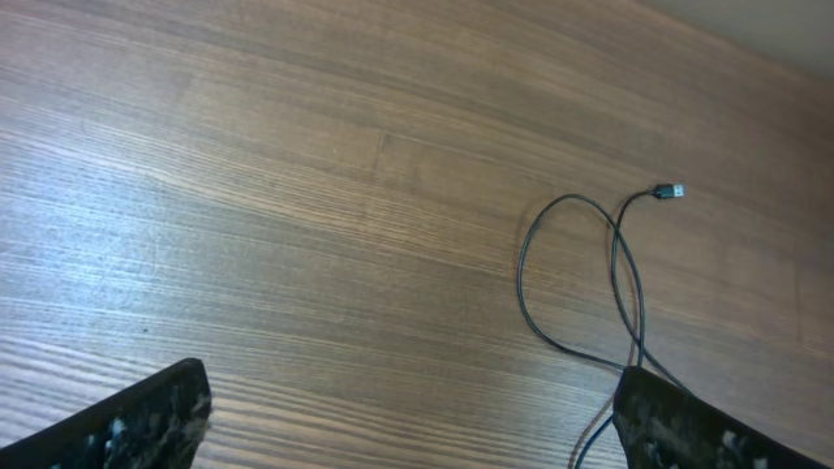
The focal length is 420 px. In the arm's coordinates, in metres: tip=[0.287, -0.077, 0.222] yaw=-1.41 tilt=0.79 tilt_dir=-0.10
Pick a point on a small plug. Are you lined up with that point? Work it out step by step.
Small plug: pixel (667, 190)
Spot straight below the gripper: (334, 372)
Offset right in the image ≈ 0.334 m
Offset up in the image ≈ 0.183 m
Image right, in the arm's axes = (cos(yaw), sin(yaw)) = (cos(-1.41), sin(-1.41)) = (0.160, -0.987)
Image up, in the arm's axes = (-sin(yaw), cos(yaw)) = (0.987, 0.160)
Move = offset right × image right + offset up × image up = 0.334 × (0.160, -0.987) + 0.183 × (0.987, 0.160) = (0.234, -0.300) m
New position = tip + move = (0.287, -0.077) + (0.234, -0.300) = (0.521, -0.377) m
Length of the move = √(0.234² + (-0.300)²) = 0.380 m
Lined up (within 0.02 m)? 0.380 ≥ 0.02, so no
